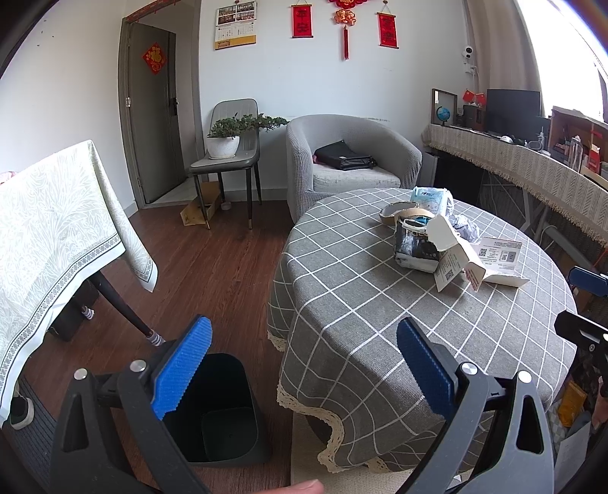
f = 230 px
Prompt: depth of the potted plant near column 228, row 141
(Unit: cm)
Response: 126 centimetres

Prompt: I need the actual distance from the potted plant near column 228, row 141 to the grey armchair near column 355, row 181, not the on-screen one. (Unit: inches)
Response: 31 inches

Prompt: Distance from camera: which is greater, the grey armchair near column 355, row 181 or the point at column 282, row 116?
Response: The point at column 282, row 116

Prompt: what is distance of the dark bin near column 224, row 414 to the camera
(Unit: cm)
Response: 51 centimetres

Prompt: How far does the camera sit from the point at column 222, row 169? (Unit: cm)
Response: 124 centimetres

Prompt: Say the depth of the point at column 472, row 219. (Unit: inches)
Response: 15 inches

